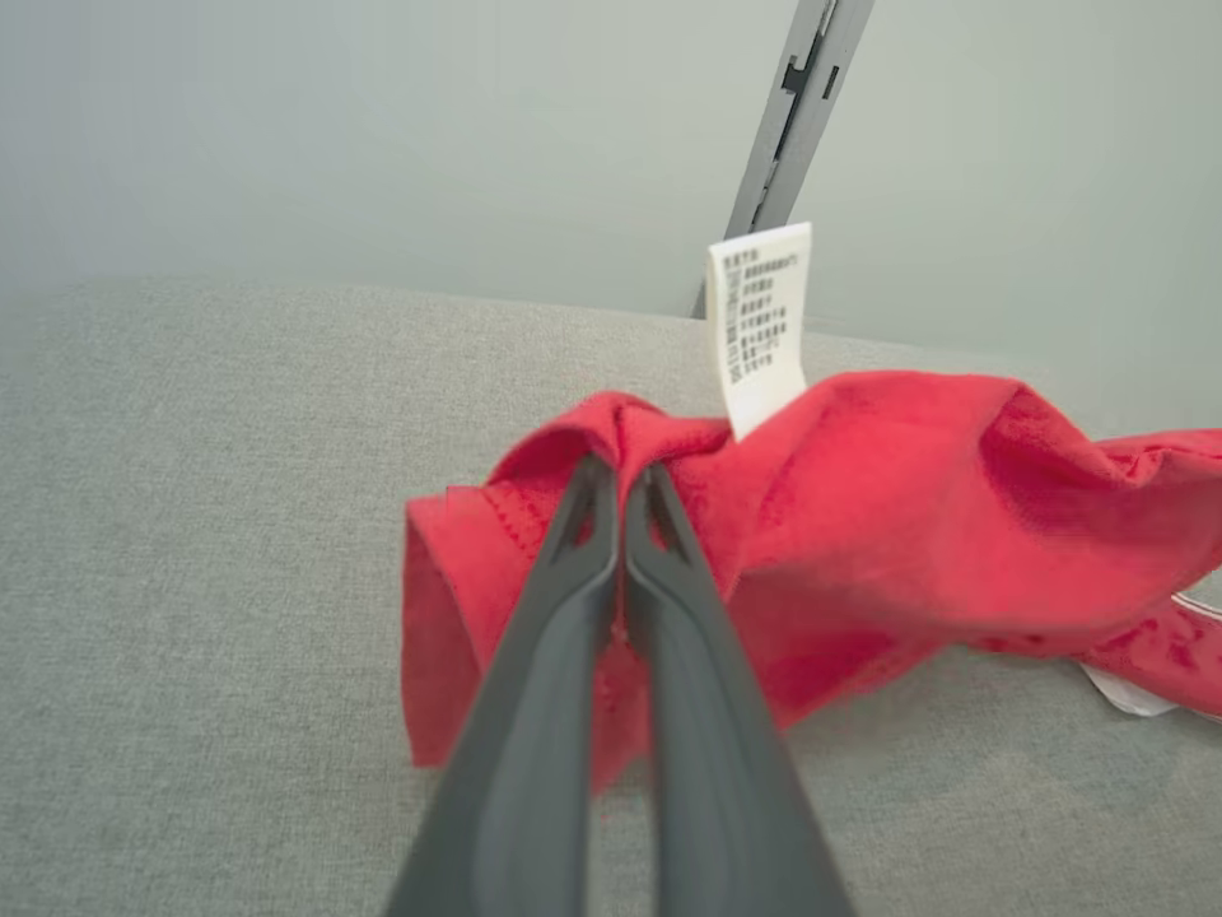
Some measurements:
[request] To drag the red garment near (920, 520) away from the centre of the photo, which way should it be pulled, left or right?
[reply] Right.
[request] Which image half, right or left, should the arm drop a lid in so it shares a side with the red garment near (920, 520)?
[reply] Right.
